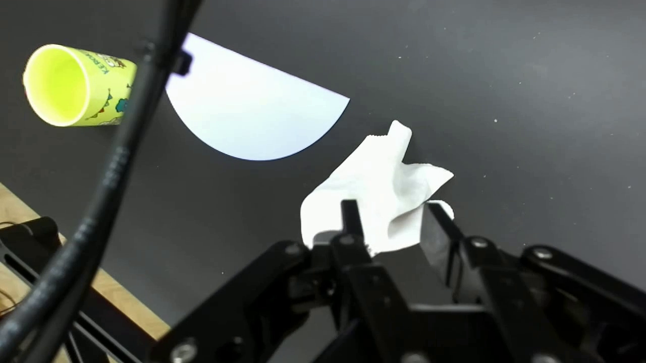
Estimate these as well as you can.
For this image, determine the depth of pixel x=345, y=96. (in centimeters) Leave out the unit.
Answer: 42.6
Say whether pixel x=477, y=214 is located less than 20cm from the camera that shot this.
Answer: no
How far back from the lens is pixel x=223, y=133? (in centimeters) Leave out the unit.
Answer: 47.0
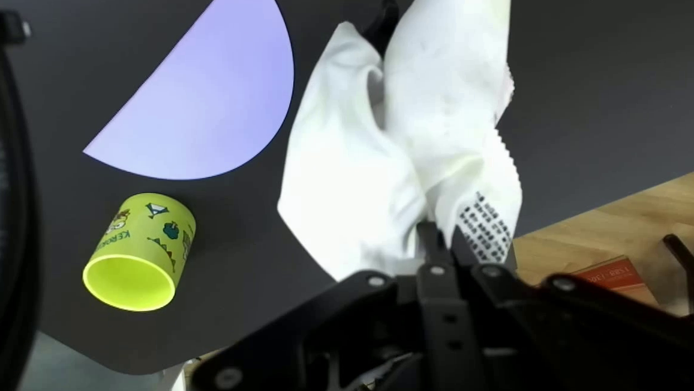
For this image, determine the depth of pixel x=252, y=262. (in centimeters) Leave out the unit.
Answer: 57.3
Say whether pixel x=393, y=353 is located less than 29cm from the camera that shot this.
Answer: yes
How far back from the lens is pixel x=116, y=32? (in centimeters) Leave out the unit.
Answer: 38.7
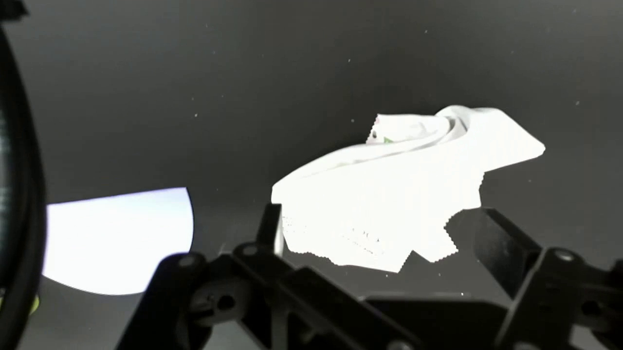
For this image, determine the depth of pixel x=113, y=245. (in centimeters) Leave out the unit.
Answer: 36.4
Say whether pixel x=446, y=333 is located less than 4.1cm from the camera that shot this.
Answer: no
How far back from the lens is pixel x=430, y=269? (in centimeters) Leave out the unit.
Answer: 32.1
